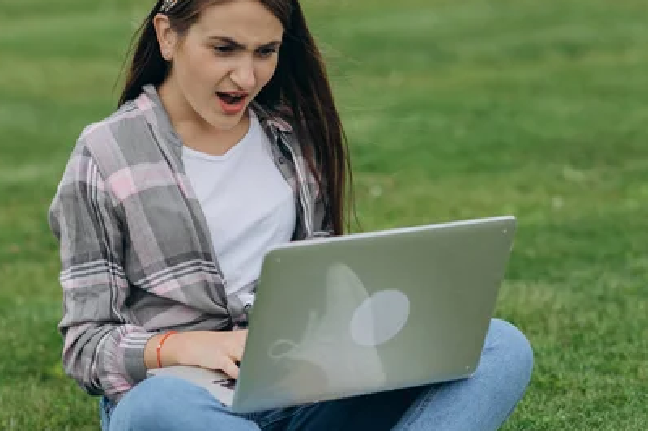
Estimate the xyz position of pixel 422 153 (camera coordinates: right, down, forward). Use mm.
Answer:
(626, -398, 9456)

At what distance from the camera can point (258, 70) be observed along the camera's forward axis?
12.2 ft

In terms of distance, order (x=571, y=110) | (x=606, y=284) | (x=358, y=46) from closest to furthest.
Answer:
1. (x=606, y=284)
2. (x=571, y=110)
3. (x=358, y=46)

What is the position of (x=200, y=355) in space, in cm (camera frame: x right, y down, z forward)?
(-30, 34, 352)

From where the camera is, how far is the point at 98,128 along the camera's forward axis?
377 centimetres

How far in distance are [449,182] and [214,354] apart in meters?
5.37

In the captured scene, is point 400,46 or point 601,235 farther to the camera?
point 400,46

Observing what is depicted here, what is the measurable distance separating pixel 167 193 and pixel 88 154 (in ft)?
0.73

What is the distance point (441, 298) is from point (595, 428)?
1.32 m

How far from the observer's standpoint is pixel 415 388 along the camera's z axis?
3.76m

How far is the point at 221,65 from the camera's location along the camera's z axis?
3.68m

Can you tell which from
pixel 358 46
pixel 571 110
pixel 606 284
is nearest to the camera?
pixel 606 284

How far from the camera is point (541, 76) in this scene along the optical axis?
38.8 ft

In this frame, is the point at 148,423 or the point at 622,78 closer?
the point at 148,423

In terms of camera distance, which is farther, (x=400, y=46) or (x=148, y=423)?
(x=400, y=46)

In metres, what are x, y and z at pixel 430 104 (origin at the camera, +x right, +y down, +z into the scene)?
(0.78, -0.81, 10.88)

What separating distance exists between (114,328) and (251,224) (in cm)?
47

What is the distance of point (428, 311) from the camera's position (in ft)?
11.0

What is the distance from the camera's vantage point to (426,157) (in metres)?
9.34

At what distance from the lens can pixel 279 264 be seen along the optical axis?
10.1 feet

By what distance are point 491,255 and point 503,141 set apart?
640 centimetres

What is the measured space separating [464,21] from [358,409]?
10965 mm

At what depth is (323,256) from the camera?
3.10 meters
